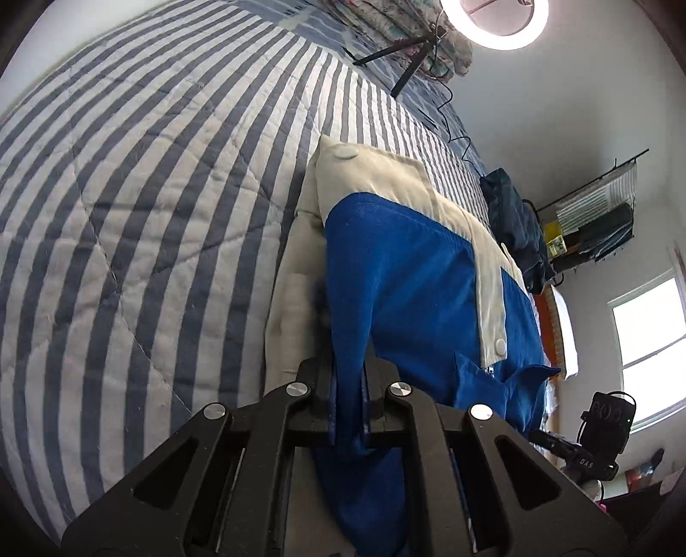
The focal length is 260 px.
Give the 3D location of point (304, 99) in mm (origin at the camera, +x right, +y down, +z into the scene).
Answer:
(-41, -177, 228)

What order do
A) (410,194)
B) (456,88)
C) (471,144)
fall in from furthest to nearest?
1. (456,88)
2. (471,144)
3. (410,194)

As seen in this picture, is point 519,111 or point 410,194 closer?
point 410,194

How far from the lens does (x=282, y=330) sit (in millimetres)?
121

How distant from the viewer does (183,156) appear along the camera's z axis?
124 mm

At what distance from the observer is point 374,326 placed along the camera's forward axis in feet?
0.417

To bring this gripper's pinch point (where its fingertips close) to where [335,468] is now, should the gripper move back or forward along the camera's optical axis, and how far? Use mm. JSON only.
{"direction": "back", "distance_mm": 31}

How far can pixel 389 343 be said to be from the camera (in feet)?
0.422

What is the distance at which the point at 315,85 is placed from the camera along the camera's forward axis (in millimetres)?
256

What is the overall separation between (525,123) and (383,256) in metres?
2.000

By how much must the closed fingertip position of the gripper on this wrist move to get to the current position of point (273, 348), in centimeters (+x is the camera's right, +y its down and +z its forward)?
(-3.3, 0.2, -1.2)

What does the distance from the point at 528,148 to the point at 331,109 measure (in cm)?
201.0

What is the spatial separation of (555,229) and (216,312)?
8.454 ft

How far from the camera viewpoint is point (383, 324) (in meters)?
0.129

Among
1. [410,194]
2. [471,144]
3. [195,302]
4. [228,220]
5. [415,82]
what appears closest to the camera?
[195,302]

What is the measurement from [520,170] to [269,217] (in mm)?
2270

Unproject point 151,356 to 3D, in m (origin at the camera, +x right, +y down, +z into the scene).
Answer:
(-0.081, 0.036, 0.085)

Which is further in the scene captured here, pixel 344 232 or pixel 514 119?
pixel 514 119

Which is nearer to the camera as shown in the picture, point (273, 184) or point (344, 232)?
point (344, 232)

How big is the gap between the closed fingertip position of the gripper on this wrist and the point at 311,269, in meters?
0.041

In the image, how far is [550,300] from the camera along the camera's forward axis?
1.420 metres

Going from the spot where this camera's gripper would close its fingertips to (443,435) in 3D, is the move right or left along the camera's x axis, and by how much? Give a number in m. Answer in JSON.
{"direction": "right", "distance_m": 0.027}

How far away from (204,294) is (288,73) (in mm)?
262

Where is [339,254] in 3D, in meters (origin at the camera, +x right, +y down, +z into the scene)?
(-0.002, -0.008, 0.122)

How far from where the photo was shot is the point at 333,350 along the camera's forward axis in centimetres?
10.1

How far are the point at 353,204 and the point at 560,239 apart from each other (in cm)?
253.5

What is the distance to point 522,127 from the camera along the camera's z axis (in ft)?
4.381
